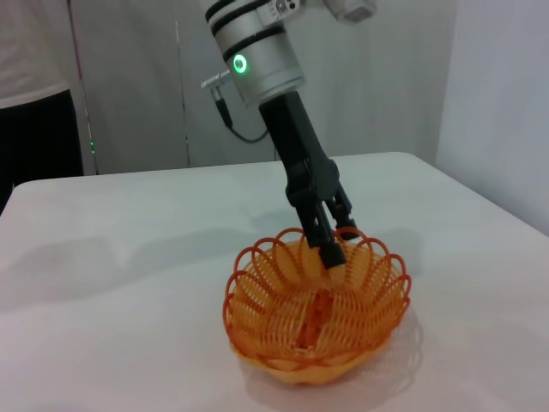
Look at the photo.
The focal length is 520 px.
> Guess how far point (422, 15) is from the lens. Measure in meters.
0.982 meters
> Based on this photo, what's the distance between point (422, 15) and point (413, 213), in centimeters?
51.4 centimeters
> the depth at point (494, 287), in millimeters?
493 millimeters
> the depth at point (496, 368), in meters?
0.391 meters
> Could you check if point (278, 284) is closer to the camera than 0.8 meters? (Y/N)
Y
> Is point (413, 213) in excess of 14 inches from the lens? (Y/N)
Y
